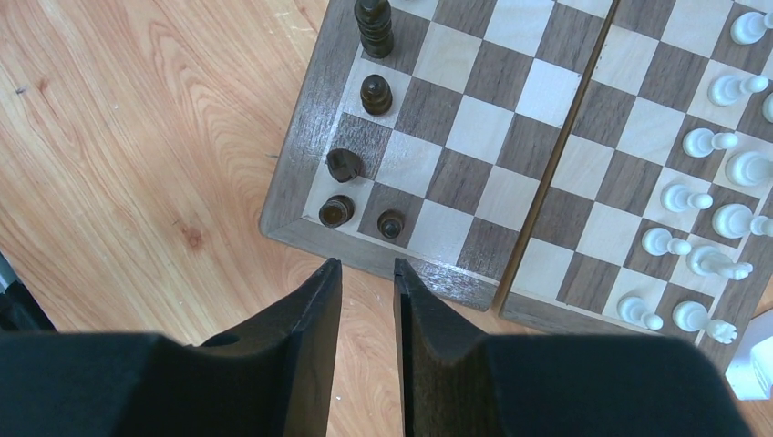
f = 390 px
fingertips → the board at column 481, row 70 (cm) = 13.2
